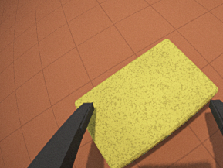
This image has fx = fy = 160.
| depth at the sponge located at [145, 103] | 125 mm |
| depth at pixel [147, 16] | 198 mm |
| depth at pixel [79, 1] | 259 mm |
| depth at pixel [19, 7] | 337 mm |
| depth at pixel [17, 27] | 297 mm |
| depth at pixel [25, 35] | 272 mm |
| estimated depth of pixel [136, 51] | 181 mm |
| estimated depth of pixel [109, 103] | 134 mm |
